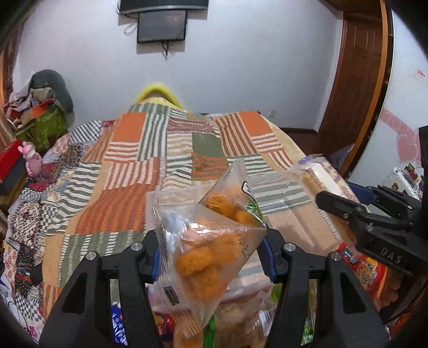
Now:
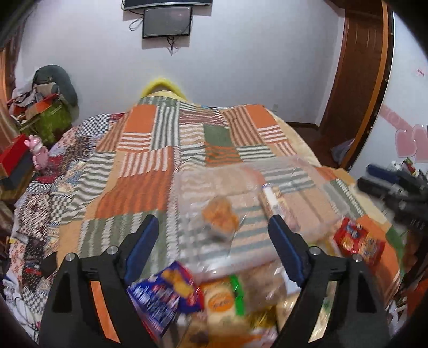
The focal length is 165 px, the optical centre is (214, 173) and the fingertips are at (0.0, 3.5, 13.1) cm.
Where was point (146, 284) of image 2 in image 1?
[114, 311]
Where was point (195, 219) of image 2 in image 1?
[171, 240]
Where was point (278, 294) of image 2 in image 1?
[254, 335]
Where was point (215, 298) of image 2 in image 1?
[185, 331]
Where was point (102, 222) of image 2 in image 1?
[81, 238]
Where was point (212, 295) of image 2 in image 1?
[181, 327]
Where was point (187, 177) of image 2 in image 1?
[168, 193]
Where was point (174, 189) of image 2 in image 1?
[154, 206]
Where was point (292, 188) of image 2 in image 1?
[285, 205]
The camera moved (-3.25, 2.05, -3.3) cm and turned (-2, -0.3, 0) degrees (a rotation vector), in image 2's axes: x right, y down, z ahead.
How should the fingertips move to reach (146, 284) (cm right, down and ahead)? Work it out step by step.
In image 1: (114, 311)
Lens distortion: too large to triangulate
Depth by eye ≈ 15.1 cm
Right of the camera ≈ -8.1 cm
Down from the camera ≈ 13.3 cm
Offset = (right, down, depth) − fingertips = (-8.1, 13.3, 15.1) − (0.0, 3.5, 13.1) = (-8.1, 9.8, 2.0) cm
If I closed now, would that point be between the fingertips? no
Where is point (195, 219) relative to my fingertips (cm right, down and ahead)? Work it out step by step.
In image 1: (171, 240)
Lens distortion: too large to triangulate
Depth by eye ≈ 27.7 cm
Right of the camera ≈ -3.2 cm
Down from the camera ≈ 8.0 cm
Offset = (right, down, depth) − fingertips = (-3.2, 8.0, 27.7) − (0.0, 3.5, 13.1) = (-3.2, 4.5, 14.6) cm
If I closed now, would that point be between the fingertips? no
